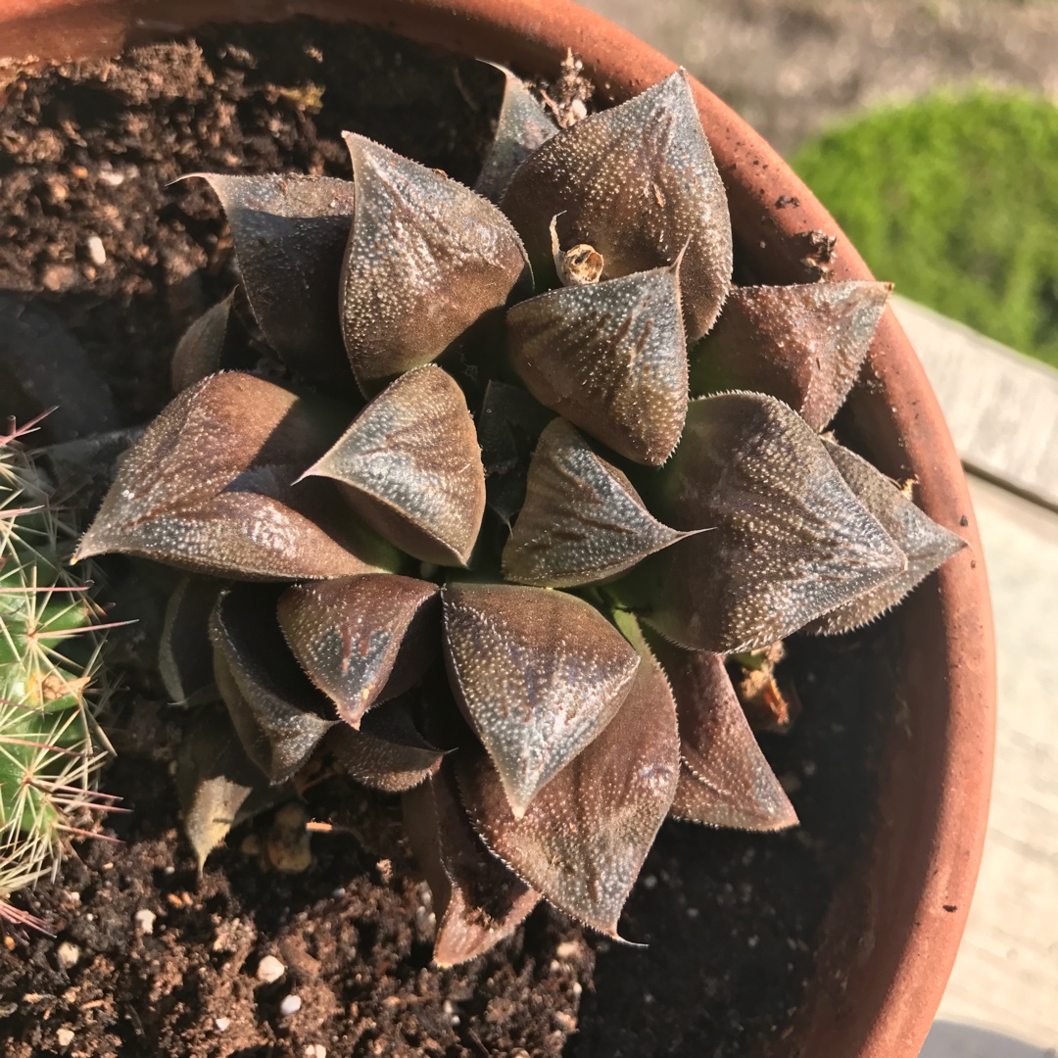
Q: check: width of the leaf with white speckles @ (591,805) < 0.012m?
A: no
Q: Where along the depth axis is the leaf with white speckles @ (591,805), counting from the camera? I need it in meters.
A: 0.158m
